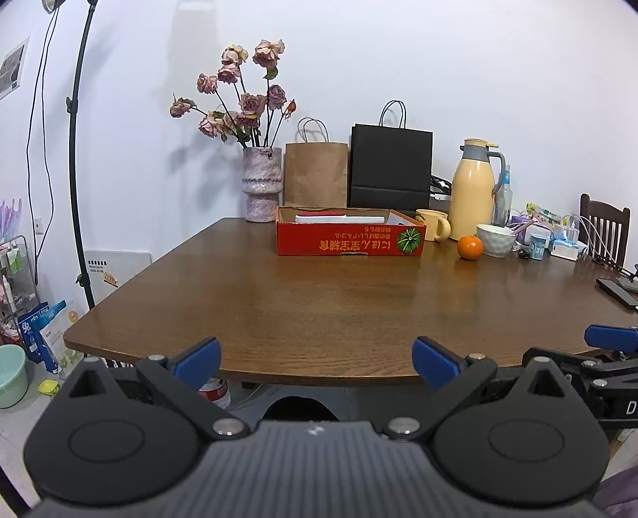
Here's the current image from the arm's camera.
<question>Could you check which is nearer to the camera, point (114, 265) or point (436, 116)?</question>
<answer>point (436, 116)</answer>
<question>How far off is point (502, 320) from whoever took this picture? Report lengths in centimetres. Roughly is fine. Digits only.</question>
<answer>37</answer>
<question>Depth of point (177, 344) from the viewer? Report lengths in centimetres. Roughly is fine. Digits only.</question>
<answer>30</answer>
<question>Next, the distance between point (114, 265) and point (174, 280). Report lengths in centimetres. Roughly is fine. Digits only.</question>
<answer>92</answer>
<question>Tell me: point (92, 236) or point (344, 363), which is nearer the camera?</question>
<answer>point (344, 363)</answer>
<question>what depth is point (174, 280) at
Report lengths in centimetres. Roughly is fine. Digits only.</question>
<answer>47</answer>
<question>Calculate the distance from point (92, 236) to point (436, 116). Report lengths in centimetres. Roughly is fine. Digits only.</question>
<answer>150</answer>
